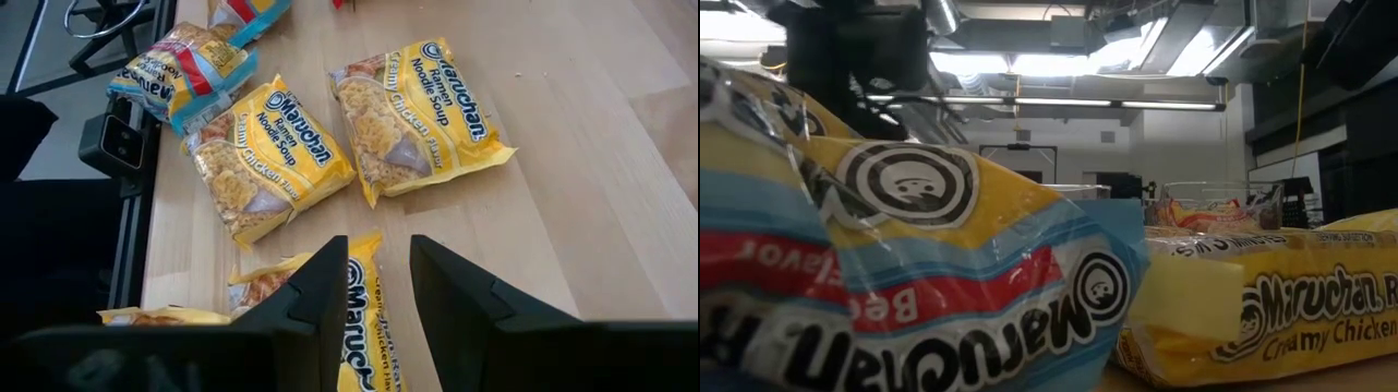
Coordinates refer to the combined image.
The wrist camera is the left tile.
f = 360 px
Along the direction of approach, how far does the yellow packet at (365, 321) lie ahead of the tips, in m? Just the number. 0.084
